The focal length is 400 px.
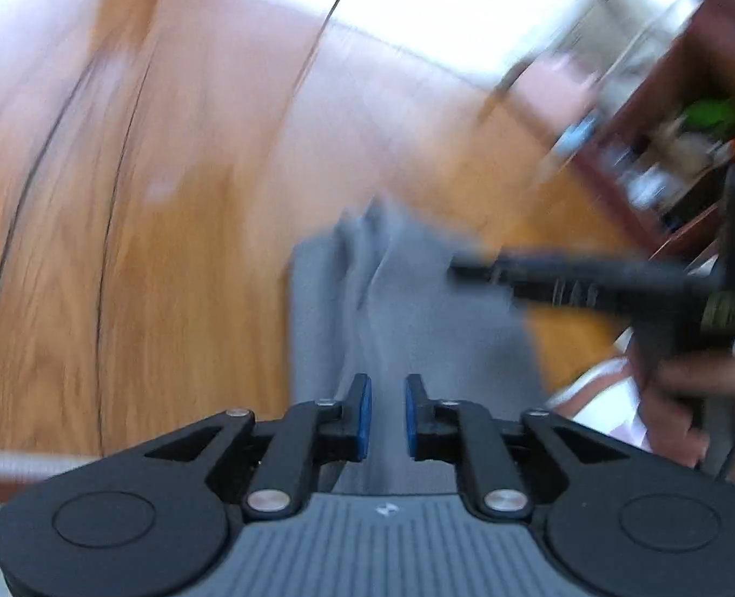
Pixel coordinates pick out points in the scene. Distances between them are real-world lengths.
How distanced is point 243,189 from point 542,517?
1.057ft

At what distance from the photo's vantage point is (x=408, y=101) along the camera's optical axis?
674 mm

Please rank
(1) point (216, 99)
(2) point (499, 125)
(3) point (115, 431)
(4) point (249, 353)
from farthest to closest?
(2) point (499, 125) > (1) point (216, 99) > (4) point (249, 353) > (3) point (115, 431)

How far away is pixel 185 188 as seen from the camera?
0.289m

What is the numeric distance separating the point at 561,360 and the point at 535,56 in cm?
116.6

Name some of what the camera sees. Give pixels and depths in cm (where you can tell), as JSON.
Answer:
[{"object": "grey garment", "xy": [408, 302]}, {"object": "wooden floor", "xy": [191, 226], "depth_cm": 26.9}]

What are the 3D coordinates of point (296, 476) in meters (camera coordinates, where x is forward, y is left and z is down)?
(0.072, 0.014, 0.034)

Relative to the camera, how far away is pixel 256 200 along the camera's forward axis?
319 mm

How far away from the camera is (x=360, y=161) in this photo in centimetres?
44.2

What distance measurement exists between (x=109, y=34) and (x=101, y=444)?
552 millimetres

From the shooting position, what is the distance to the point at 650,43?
888 millimetres

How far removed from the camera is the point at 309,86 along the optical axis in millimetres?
523

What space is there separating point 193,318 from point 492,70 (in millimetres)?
1336

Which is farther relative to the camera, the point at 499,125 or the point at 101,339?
the point at 499,125

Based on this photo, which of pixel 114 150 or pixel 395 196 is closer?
pixel 114 150

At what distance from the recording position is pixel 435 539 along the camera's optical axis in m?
0.055

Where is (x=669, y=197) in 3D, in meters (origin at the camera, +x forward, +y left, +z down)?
(0.823, -0.795, -0.275)

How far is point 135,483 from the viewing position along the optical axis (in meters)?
0.062
